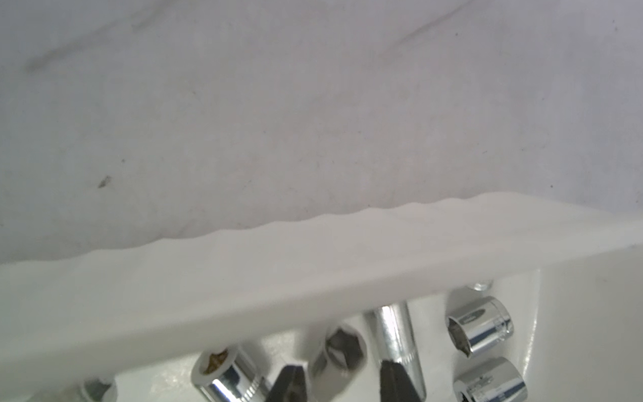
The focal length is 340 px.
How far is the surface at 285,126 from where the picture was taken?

About 4.0 in

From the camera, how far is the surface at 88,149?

About 3.5 in

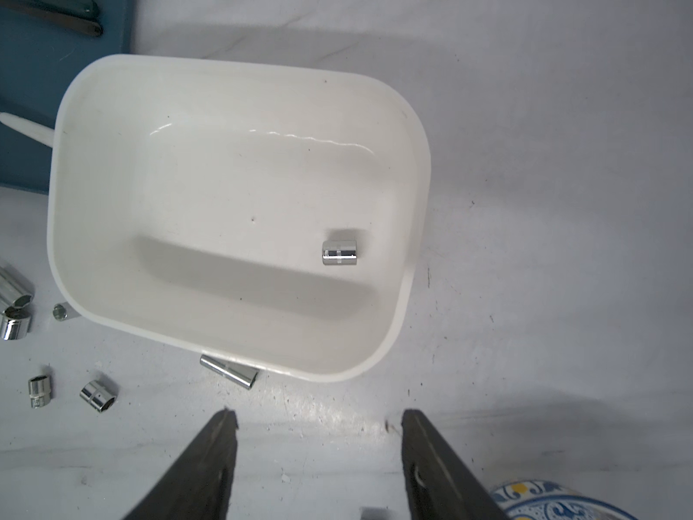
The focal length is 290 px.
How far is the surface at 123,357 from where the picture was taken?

About 10.0 in

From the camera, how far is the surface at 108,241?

About 8.9 in

